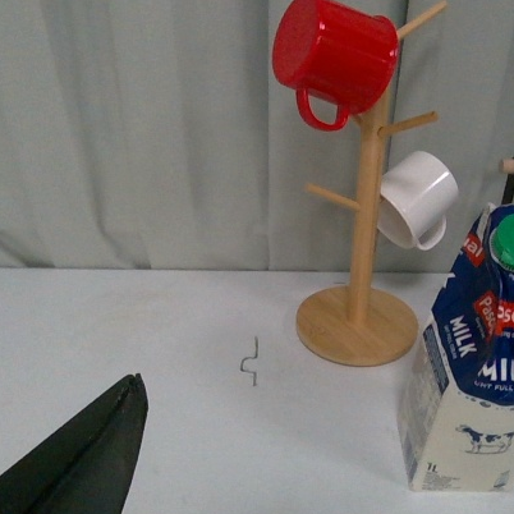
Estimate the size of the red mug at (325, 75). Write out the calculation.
Real size: about 8.3 cm
Opposite edges: (309, 124), (350, 7)
Size in the image = sqrt((350 - 309)^2 + (124 - 7)^2) = 124 px
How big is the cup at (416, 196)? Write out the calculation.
Real size: about 9.0 cm
Opposite edges: (399, 246), (431, 155)
Size in the image = sqrt((431 - 399)^2 + (246 - 155)^2) = 96 px
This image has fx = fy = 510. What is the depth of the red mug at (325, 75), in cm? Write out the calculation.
Depth = focal length * real size / size in the image = 510 * 8.3 / 124 = 34.1 cm
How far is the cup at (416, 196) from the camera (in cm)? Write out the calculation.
Depth = focal length * real size / size in the image = 510 * 9.0 / 96 = 47.8 cm
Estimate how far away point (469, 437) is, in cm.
32.2
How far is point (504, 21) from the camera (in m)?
0.45
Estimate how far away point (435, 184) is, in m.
0.46
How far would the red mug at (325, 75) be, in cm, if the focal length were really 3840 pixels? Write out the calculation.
Depth = focal length * real size / size in the image = 3840 * 8.3 / 124 = 257.0 cm
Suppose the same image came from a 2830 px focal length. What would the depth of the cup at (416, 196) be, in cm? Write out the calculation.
Depth = focal length * real size / size in the image = 2830 * 9.0 / 96 = 265.3 cm
